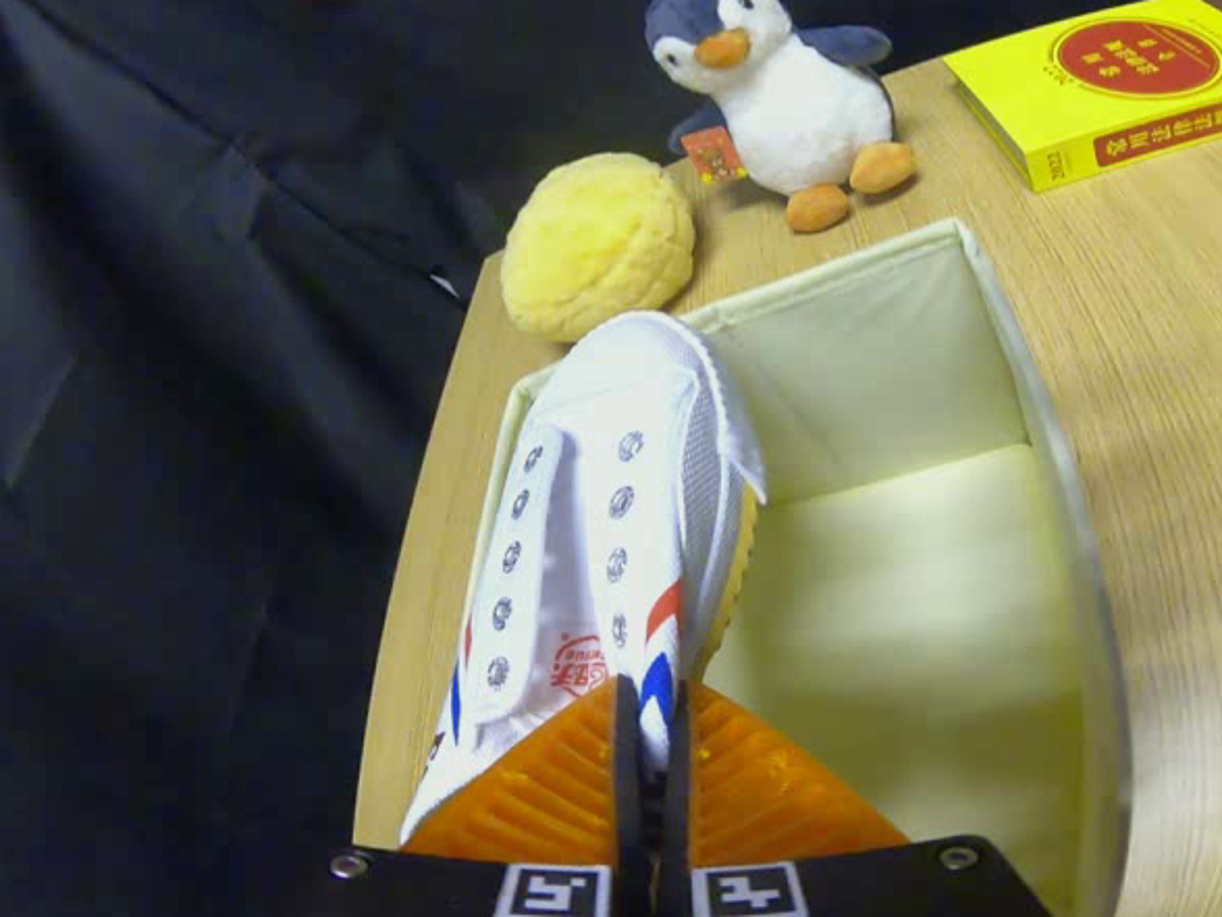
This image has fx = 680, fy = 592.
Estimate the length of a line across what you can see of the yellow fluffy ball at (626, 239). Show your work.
Actual size ≈ 14.9 cm
Opposite edges: (500, 268), (695, 224)
Size in the image = sqrt((695 - 500)^2 + (268 - 224)^2) = 200 px
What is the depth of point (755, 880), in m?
0.065
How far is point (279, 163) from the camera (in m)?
0.786
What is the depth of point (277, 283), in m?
0.819
